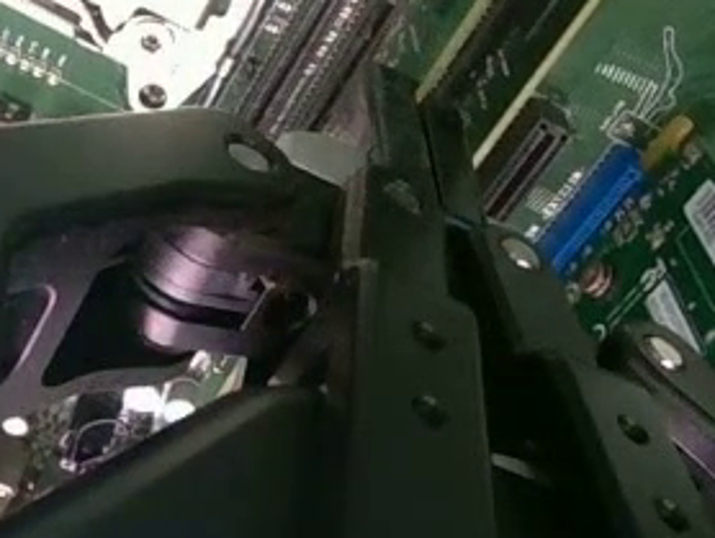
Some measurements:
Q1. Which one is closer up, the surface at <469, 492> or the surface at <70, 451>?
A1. The nearer to the camera, of the surface at <469, 492> and the surface at <70, 451>, is the surface at <469, 492>.

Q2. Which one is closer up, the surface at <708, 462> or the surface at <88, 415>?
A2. The nearer to the camera, of the surface at <708, 462> and the surface at <88, 415>, is the surface at <708, 462>.

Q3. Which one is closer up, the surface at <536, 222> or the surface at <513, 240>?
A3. The nearer to the camera, of the surface at <536, 222> and the surface at <513, 240>, is the surface at <513, 240>.

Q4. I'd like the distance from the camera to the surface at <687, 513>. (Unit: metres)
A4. In this image, the depth of the surface at <687, 513> is roughly 0.091 m.

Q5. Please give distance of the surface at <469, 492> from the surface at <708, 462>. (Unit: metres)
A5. Straight-line distance, the surface at <469, 492> to the surface at <708, 462>: 0.043 m.

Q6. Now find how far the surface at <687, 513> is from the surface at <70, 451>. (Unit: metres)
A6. Going straight from the surface at <70, 451> to the surface at <687, 513> covers 0.168 m.

